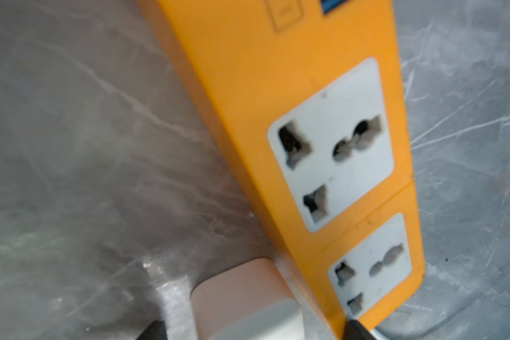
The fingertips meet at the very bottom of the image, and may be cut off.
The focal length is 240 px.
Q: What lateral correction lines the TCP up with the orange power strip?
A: Approximately 6 millimetres to the right.
